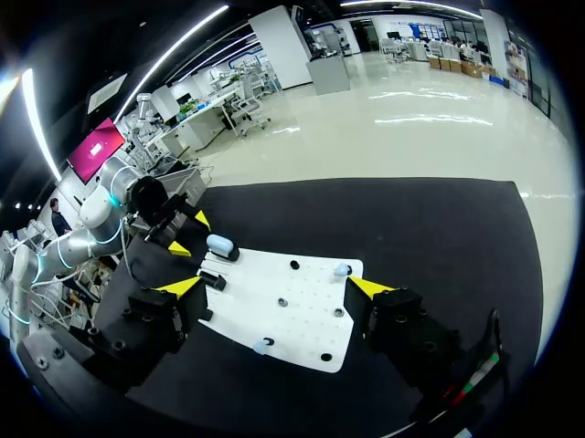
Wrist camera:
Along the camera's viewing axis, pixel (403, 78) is 272 centimeters out.
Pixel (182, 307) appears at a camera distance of 7 centimeters.
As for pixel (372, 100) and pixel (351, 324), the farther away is pixel (372, 100).
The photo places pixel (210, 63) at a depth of 446 centimeters.
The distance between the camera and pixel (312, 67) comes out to 292 centimeters.
